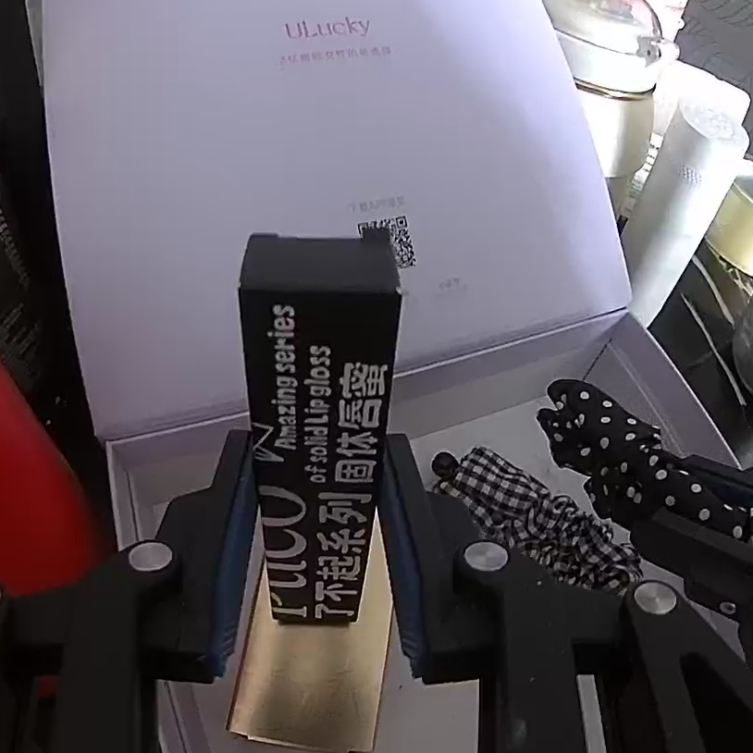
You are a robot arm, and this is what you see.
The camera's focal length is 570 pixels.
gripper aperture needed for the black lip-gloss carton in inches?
1.0 inches
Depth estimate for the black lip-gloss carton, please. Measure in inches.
3.4 inches
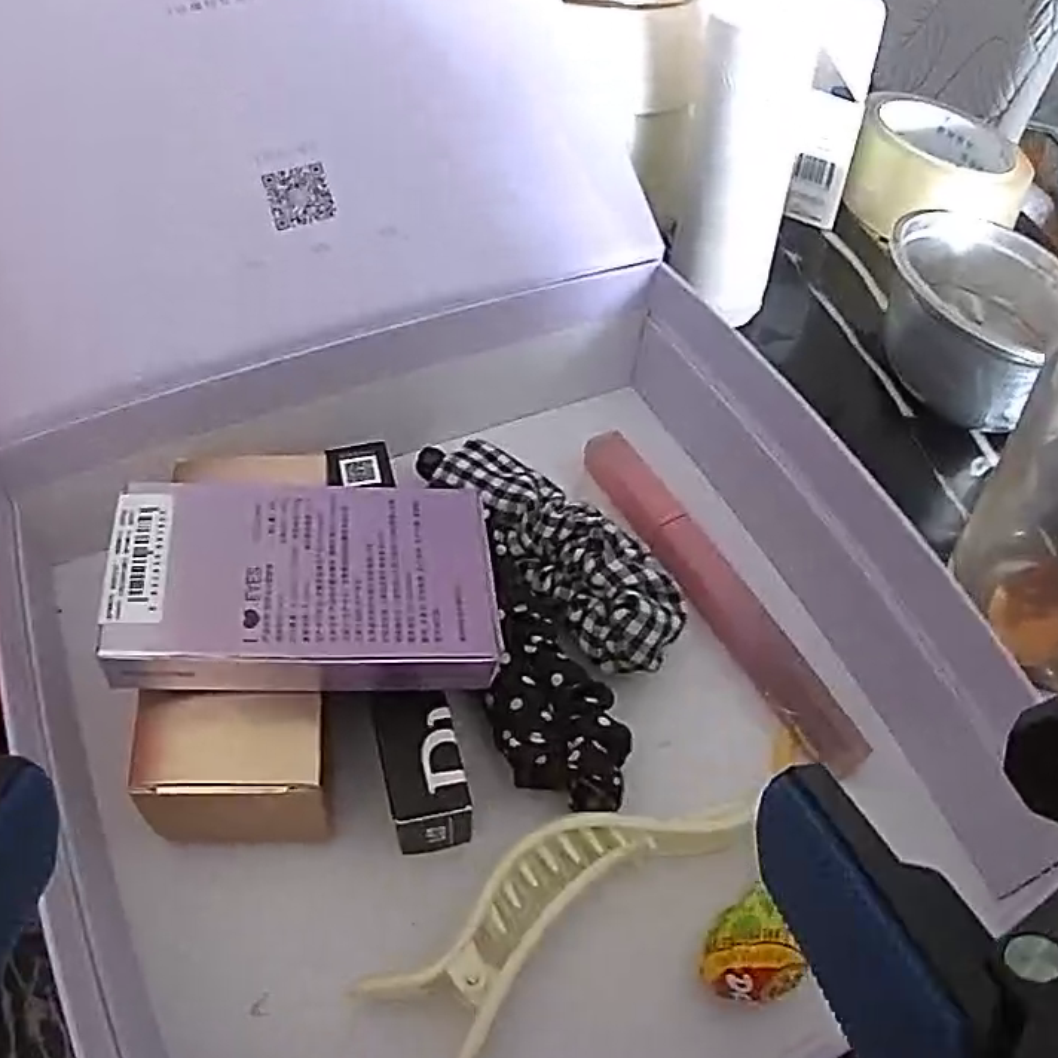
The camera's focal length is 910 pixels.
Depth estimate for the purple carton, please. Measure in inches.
8.0 inches
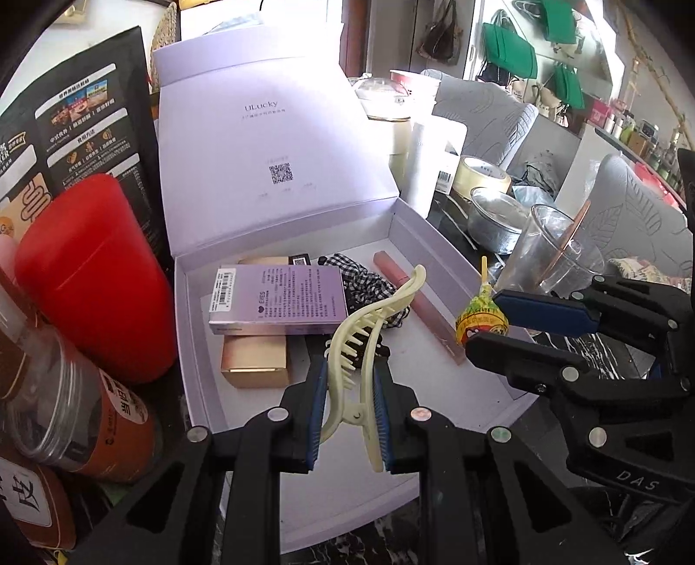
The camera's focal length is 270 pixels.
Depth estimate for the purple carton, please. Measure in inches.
6.5 inches
